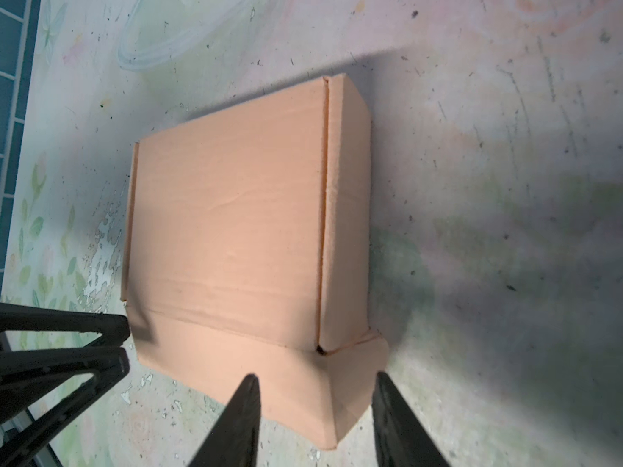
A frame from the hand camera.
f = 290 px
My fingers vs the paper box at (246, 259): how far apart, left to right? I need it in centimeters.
left: 2.8
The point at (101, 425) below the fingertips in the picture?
yes
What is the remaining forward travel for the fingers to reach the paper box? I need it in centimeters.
4.9
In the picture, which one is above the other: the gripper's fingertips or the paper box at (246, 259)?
the paper box at (246, 259)
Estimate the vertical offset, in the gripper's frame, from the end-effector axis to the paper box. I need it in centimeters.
up: 1.5
